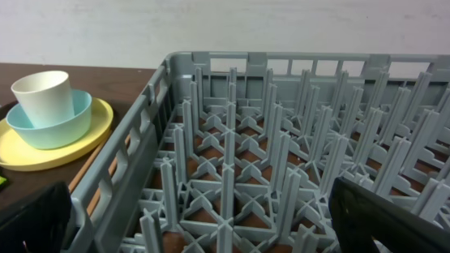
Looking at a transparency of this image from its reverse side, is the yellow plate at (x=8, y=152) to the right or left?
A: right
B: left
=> A: right
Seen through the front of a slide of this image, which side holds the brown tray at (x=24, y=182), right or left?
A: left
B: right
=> A: left
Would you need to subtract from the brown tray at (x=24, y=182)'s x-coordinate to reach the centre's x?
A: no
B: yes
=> A: no
